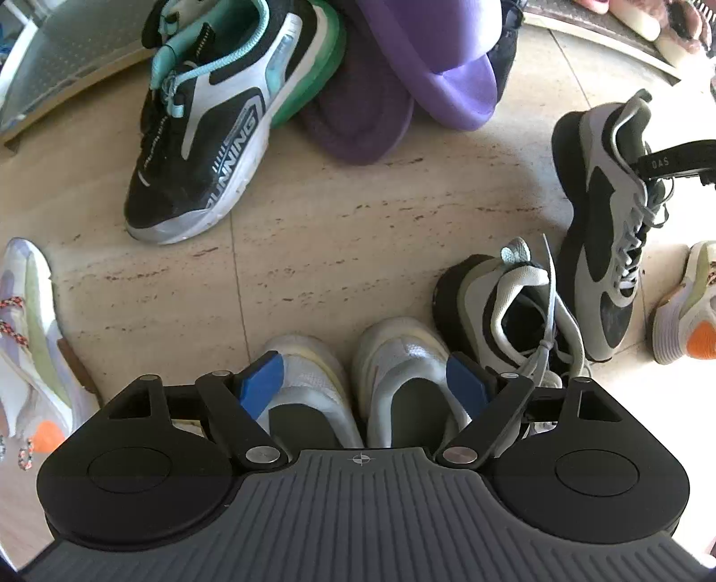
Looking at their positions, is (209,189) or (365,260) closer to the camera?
(209,189)

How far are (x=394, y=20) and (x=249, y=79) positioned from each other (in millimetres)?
101

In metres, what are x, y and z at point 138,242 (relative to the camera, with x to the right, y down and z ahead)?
(-0.222, -0.040, 0.275)

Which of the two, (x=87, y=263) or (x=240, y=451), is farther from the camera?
(x=87, y=263)

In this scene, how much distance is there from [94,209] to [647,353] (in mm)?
684

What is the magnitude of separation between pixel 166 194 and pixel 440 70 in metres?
0.22

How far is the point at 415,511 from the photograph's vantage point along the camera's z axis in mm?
46

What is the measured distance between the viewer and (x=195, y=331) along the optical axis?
0.900 feet

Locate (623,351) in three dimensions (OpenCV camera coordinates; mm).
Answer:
(310, 82, 306)

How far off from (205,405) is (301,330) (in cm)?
20.5

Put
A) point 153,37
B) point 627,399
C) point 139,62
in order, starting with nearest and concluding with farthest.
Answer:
point 153,37 → point 139,62 → point 627,399

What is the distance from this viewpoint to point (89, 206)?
272mm

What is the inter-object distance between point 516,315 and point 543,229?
0.462 ft

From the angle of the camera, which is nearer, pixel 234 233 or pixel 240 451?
pixel 240 451

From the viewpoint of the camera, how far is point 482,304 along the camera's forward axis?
225 millimetres

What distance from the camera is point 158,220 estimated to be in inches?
9.25

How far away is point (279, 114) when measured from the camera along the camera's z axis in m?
0.22

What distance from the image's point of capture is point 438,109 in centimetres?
20.3

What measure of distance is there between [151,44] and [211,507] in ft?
0.89

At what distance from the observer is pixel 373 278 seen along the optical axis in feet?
0.95

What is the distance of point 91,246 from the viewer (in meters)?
0.27

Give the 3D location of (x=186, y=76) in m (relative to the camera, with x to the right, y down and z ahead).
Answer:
(-0.108, -0.126, 0.154)

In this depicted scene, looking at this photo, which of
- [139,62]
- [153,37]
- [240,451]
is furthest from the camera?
[139,62]
